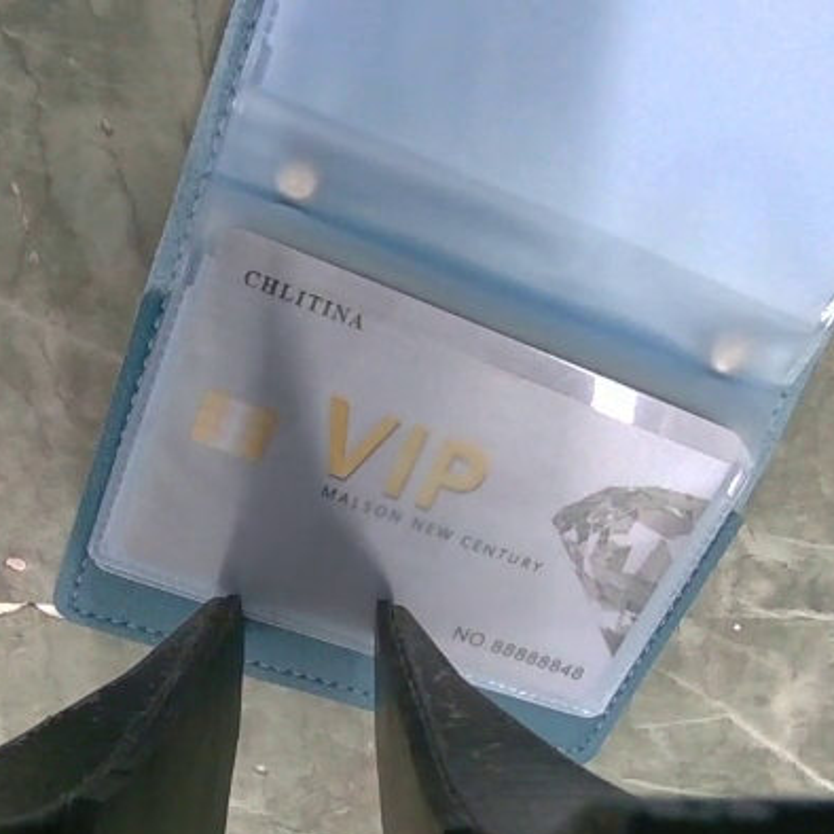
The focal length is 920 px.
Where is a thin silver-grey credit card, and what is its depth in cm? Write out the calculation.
Location: (375, 456)
Endpoints: (145, 387), (667, 598)
Size in the image = sqrt((667 - 145)^2 + (598 - 387)^2) = 563 px
Physical size: about 9.1 cm
Distance = focal length * physical size / size in the image = 920 * 9.1 / 563 = 14.9 cm
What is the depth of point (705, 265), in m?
0.134
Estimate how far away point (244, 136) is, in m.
0.125
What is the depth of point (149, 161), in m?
0.132
